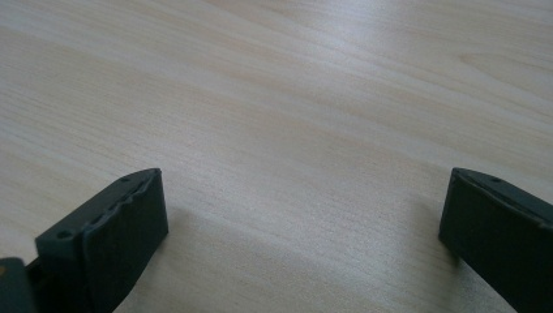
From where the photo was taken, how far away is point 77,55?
137mm

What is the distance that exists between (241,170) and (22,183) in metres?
0.084

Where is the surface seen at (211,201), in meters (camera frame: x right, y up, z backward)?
(-0.024, -0.017, -0.106)

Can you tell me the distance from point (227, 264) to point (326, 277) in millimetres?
34

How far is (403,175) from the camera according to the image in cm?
11.1

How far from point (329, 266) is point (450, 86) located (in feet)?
0.327

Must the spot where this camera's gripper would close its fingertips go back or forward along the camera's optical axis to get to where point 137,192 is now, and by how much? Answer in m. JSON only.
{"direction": "back", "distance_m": 0.043}

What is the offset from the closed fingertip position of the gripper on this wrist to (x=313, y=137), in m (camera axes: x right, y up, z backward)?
(0.007, 0.014, -0.005)

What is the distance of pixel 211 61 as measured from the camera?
0.445ft

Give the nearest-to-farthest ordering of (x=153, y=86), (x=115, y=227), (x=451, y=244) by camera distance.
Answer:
(x=115, y=227), (x=451, y=244), (x=153, y=86)

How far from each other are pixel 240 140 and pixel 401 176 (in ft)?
0.214

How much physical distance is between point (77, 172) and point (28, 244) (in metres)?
0.028

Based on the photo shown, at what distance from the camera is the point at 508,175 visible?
0.364ft

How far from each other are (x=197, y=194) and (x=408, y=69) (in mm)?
112

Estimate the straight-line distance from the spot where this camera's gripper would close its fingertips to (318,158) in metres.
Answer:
0.010

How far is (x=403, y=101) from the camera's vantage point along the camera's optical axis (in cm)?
12.6

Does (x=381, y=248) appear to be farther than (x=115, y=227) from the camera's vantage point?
Yes

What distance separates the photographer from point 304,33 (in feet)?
0.474

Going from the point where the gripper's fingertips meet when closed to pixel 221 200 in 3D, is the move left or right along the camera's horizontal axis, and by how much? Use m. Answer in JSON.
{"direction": "left", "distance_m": 0.029}

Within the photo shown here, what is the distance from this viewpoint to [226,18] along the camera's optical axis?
0.149m

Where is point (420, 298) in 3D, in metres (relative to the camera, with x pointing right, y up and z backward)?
(0.047, -0.046, -0.092)

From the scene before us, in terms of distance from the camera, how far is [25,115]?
12.2 cm

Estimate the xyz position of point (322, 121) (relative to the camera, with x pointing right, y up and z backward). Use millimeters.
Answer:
(20, 15, -121)

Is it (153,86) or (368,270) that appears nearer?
(368,270)

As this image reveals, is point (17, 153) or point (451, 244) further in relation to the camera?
point (17, 153)

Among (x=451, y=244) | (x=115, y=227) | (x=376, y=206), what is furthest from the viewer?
(x=376, y=206)

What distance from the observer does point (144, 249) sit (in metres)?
0.072
